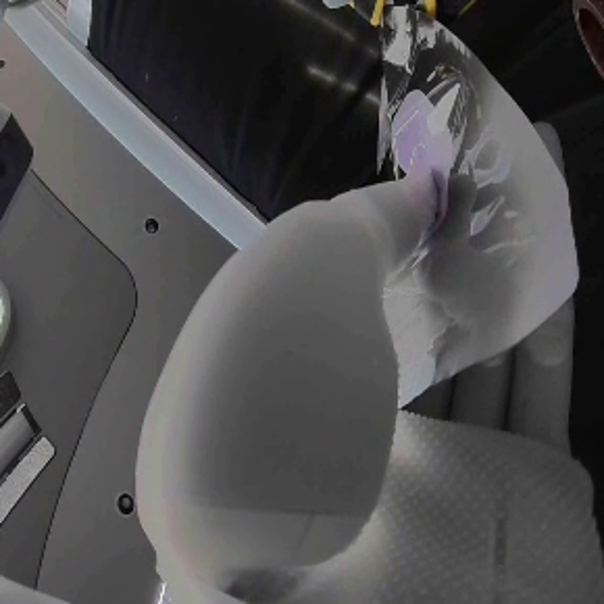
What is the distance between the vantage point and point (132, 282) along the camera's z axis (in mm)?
1197

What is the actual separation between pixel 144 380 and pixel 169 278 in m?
0.393

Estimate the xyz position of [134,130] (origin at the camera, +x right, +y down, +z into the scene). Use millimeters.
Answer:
(-901, -675, 1239)

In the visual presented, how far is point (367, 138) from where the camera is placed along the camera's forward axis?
1086 mm

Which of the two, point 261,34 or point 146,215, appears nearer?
point 261,34

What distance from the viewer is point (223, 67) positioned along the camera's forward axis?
103.1 centimetres

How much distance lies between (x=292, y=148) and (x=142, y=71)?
2.797 ft

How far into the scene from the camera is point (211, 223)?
4.635ft

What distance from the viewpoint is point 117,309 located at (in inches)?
45.26

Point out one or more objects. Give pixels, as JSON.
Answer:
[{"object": "packet", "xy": [469, 163]}]

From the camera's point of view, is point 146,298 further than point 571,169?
Yes

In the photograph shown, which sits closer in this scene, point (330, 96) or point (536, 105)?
point (536, 105)

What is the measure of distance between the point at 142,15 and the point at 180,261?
0.956 m

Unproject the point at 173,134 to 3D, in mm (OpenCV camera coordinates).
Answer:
(-708, -688, 1336)

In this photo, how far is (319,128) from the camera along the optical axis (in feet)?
3.672

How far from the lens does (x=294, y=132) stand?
116.7 centimetres

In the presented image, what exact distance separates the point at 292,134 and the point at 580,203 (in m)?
1.103

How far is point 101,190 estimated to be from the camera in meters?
1.151
